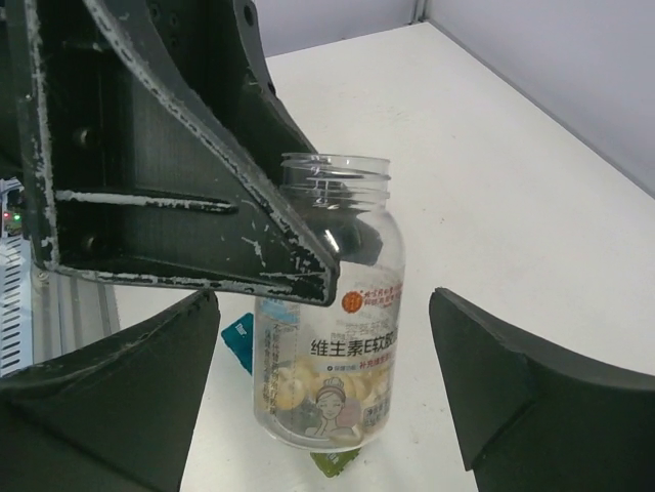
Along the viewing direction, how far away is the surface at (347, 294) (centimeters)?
approximately 11.6 cm
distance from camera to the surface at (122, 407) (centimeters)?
approximately 7.9 cm
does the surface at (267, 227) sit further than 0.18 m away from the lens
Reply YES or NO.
NO
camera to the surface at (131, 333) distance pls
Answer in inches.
approximately 3.9 in
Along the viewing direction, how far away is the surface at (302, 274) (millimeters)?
approximately 109 mm
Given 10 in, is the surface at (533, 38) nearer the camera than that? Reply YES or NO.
NO
